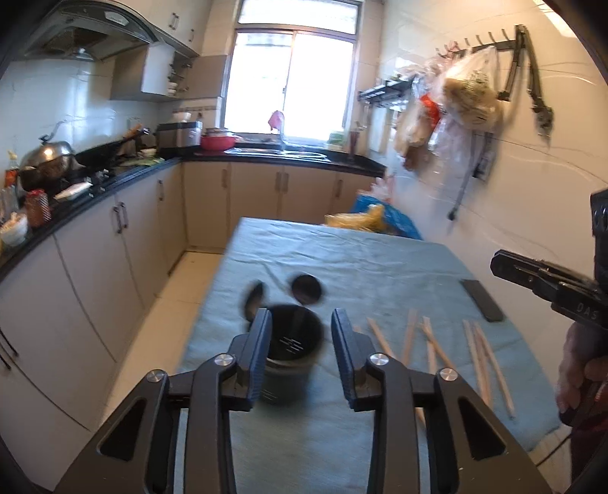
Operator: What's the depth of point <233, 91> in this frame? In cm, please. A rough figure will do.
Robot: 168 cm.
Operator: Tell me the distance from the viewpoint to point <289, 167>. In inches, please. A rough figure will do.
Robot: 58 in, roughly.
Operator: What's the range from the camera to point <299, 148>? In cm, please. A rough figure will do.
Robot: That's 182 cm.
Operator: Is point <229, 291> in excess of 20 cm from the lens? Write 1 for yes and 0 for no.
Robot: 1
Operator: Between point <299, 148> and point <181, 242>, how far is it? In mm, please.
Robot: Around 1220 mm.
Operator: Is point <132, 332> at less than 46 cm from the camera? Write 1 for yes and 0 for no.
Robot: 0
